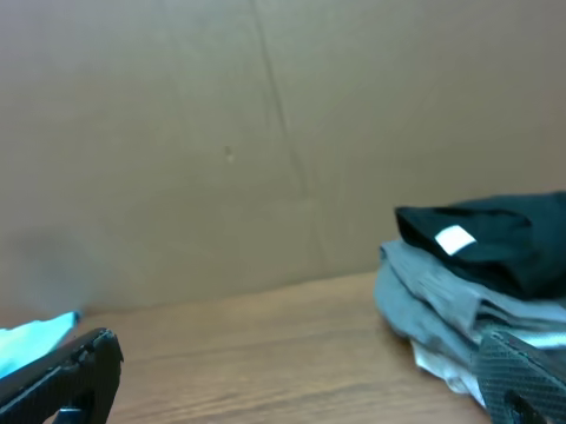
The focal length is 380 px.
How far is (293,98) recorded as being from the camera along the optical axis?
57.8cm

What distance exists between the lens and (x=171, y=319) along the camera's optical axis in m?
0.68

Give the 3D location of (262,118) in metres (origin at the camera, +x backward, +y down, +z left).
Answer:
(-0.594, -0.145, 0.031)

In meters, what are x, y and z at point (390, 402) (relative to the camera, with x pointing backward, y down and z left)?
(-0.379, 0.191, -0.109)

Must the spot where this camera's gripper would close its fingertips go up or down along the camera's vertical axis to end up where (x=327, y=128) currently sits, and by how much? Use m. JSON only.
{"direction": "up", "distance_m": 0.162}

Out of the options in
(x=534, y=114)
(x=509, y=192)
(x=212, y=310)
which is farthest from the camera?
(x=212, y=310)

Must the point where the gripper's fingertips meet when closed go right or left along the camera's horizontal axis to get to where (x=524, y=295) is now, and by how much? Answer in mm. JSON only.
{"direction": "right", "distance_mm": 216}

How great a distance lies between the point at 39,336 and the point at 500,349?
86.5 centimetres

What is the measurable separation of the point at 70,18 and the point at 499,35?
0.62 m

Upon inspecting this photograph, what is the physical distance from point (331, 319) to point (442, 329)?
21.1 centimetres

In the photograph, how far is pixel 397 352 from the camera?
0.44 metres

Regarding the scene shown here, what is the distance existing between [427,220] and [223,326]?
352 mm

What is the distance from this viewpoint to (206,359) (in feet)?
1.77

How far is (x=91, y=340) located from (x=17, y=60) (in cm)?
71.0

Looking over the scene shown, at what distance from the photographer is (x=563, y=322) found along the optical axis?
295 millimetres

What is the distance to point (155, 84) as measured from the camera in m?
0.60

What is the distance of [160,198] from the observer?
0.67 meters

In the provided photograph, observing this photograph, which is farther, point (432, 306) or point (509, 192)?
point (509, 192)

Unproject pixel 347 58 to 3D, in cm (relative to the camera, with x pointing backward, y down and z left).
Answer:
(-54.7, -22.2, -9.3)

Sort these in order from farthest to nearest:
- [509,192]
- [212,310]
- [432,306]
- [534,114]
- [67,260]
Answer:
1. [67,260]
2. [212,310]
3. [509,192]
4. [534,114]
5. [432,306]

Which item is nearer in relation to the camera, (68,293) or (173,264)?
(173,264)

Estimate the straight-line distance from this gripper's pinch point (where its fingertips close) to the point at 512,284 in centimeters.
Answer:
33.2

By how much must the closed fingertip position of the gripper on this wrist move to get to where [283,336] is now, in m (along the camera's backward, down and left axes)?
(-0.445, 0.141, 0.002)

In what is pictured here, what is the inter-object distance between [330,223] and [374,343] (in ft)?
0.73

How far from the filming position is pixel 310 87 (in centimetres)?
56.9

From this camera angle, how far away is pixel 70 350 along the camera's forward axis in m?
0.08
